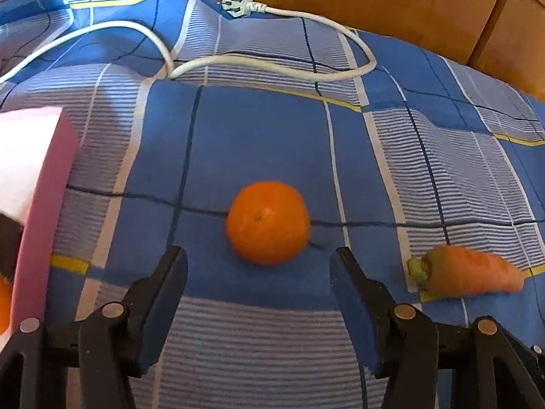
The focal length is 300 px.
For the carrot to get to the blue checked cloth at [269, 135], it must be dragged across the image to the left.
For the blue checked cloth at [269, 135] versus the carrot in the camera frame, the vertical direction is up.
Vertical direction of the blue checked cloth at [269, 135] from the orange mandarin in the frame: up
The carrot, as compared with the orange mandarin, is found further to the right in the image.
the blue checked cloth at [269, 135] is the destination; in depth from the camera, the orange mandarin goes farther
